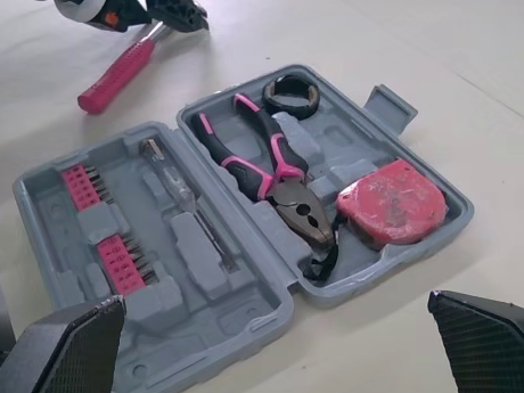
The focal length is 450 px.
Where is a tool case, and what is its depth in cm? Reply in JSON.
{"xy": [206, 314], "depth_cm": 25.6}
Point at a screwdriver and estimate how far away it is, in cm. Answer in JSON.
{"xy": [173, 183], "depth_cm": 31.0}
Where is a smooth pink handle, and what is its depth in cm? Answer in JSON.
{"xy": [100, 93], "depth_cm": 38.6}
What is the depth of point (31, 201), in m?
0.310
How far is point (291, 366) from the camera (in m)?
0.244
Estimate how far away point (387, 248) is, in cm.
26.1
